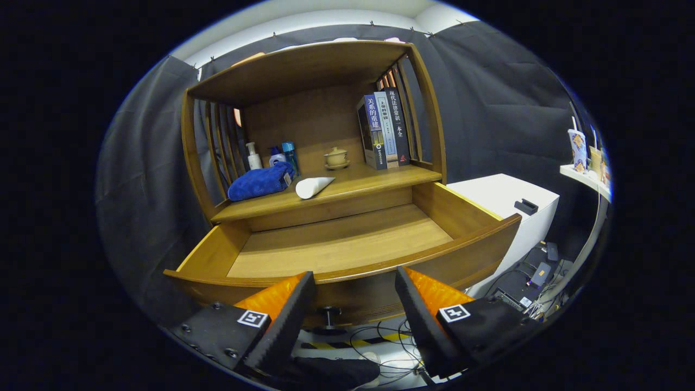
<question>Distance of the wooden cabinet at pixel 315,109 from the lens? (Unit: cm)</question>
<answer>59.7</answer>
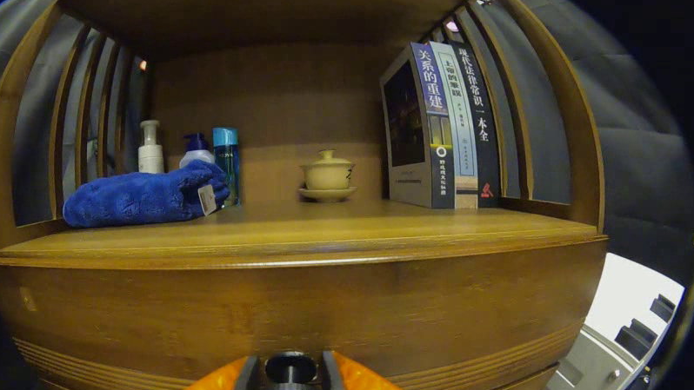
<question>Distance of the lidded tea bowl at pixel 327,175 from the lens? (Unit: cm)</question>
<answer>43.6</answer>
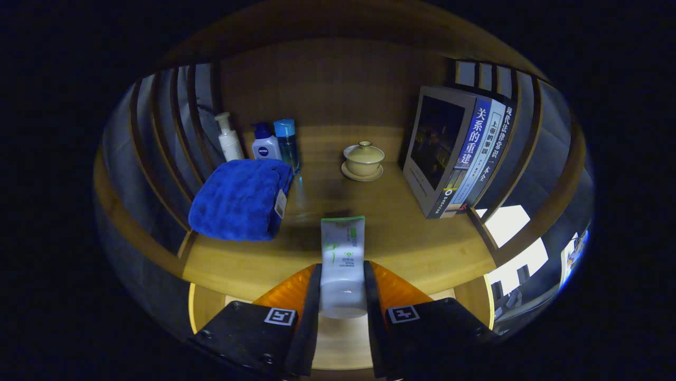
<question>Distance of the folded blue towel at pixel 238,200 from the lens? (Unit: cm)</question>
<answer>24.6</answer>
